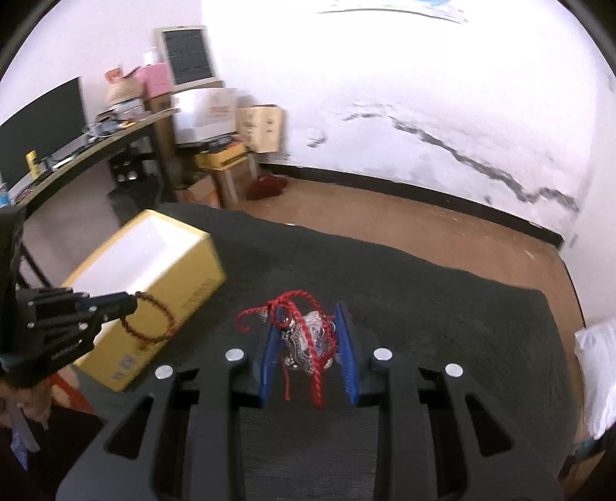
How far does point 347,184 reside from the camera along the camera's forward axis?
63.61 inches

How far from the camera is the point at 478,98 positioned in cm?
85.0

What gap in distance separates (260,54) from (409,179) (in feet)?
4.475

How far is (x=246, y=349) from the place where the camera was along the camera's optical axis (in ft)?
0.272

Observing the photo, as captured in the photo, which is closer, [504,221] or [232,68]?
[504,221]

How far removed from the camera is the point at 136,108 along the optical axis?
84.0 cm

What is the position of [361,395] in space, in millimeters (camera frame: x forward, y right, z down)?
(64, 17, 46)

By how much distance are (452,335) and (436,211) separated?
49.99 inches

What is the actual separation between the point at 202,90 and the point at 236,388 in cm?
150.8

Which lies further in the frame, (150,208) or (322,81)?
(322,81)

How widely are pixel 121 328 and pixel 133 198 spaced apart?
102.9 centimetres

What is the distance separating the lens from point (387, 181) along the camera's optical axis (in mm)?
1474

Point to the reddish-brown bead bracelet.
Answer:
(152, 320)

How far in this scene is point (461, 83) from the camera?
2.781 feet

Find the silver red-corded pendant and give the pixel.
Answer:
[308, 339]

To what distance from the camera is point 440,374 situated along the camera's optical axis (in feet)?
0.217

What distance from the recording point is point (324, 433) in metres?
0.227

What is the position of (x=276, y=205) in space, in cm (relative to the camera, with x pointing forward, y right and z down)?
(149.4, -21.8, -30.6)

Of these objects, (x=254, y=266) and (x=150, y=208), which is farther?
(x=150, y=208)
